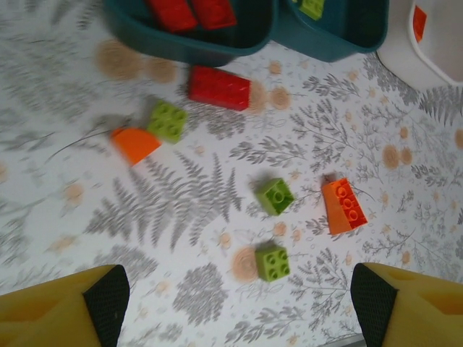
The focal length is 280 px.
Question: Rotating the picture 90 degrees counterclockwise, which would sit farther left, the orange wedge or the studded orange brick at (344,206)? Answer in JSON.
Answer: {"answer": "the orange wedge"}

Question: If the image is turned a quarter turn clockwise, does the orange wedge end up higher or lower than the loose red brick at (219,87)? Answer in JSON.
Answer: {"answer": "higher"}

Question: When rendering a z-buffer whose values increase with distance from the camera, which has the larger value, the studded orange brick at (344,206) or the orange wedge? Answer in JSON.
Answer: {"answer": "the studded orange brick"}

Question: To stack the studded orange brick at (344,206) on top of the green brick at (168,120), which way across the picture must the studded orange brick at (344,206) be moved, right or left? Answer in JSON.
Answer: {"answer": "left"}

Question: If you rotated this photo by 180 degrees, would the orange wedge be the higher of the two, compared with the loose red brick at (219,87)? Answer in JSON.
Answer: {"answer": "yes"}

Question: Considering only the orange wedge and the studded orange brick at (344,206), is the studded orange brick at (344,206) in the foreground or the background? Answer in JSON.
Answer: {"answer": "the background"}

